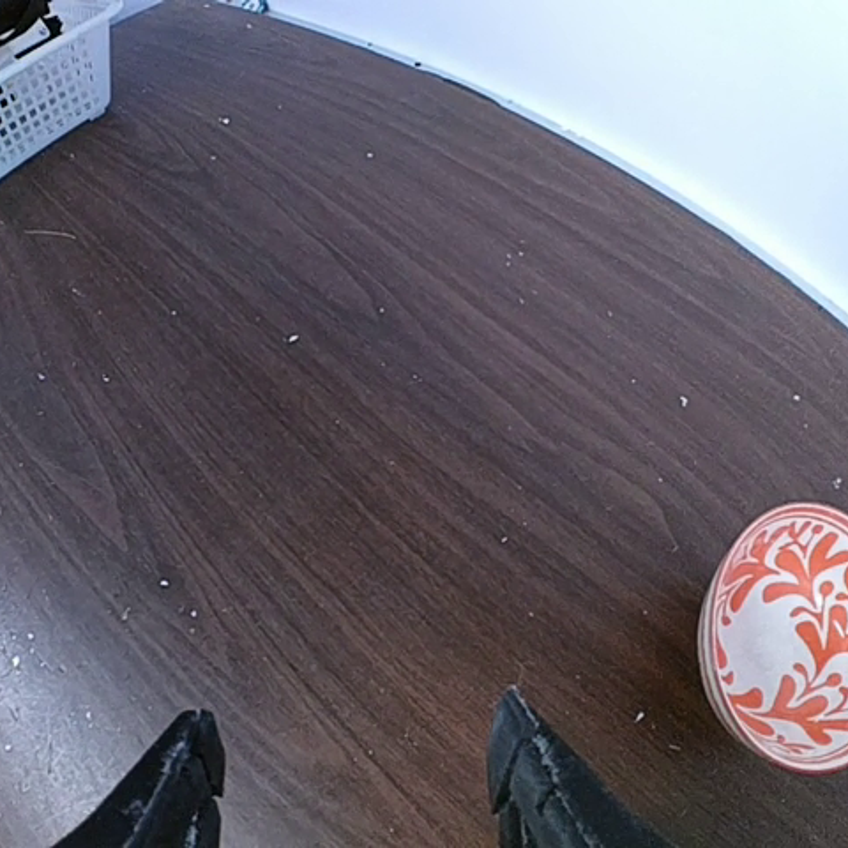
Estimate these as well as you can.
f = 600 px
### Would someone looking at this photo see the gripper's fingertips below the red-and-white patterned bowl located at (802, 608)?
yes

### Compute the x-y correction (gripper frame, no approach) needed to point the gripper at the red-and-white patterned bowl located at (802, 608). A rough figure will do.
right 216 millimeters, down 83 millimeters

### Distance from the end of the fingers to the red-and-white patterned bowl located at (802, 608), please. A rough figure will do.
roughly 253 millimeters

